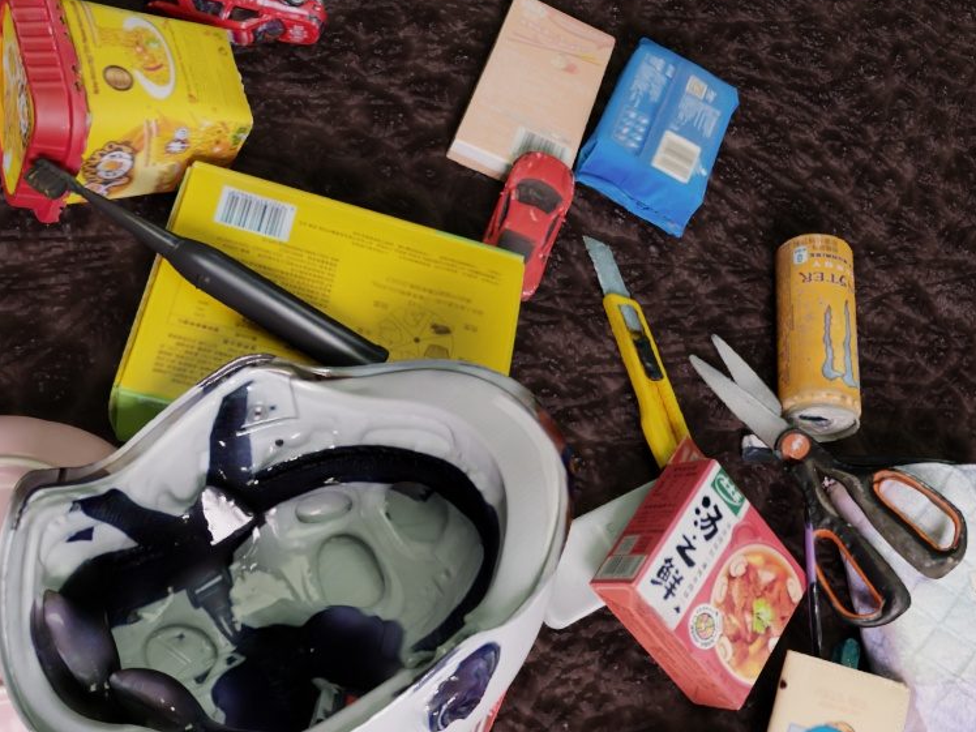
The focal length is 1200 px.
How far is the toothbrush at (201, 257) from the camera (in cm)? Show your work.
Edges: (31, 164), (367, 365)
True size parallel to the image plane: about 21.2 cm
Size in pixels = sqrt((367 - 31)^2 + (365 - 164)^2) = 392 px
Depth = focal length * true size / size in pixels = 1200 * 21.2 / 392 = 64.9 cm
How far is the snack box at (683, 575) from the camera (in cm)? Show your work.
Edges: (684, 443), (738, 709)
True size parallel to the image plane: about 16.7 cm
Size in pixels = sqrt((738 - 684)^2 + (709 - 443)^2) = 271 px
Depth = focal length * true size / size in pixels = 1200 * 16.7 / 271 = 73.9 cm
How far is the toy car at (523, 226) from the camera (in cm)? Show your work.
Edges: (571, 171), (521, 298)
True size parallel to the image plane: about 9.3 cm
Size in pixels = sqrt((571 - 521)^2 + (298 - 171)^2) = 136 px
Depth = focal length * true size / size in pixels = 1200 * 9.3 / 136 = 82.1 cm
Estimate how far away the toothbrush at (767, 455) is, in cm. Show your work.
Edges: (740, 451), (953, 460)
True size parallel to the image plane: about 15.2 cm
Size in pixels = sqrt((953 - 740)^2 + (460 - 451)^2) = 213 px
Depth = focal length * true size / size in pixels = 1200 * 15.2 / 213 = 85.6 cm
